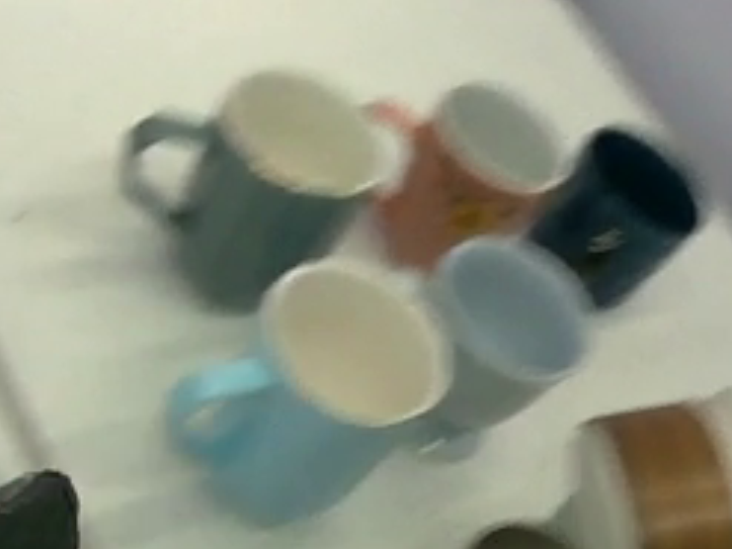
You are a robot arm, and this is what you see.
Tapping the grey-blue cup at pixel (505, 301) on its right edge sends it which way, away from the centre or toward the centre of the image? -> toward the centre
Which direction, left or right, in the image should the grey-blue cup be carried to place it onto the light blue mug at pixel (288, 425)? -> left
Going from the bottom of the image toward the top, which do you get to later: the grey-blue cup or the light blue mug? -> the grey-blue cup
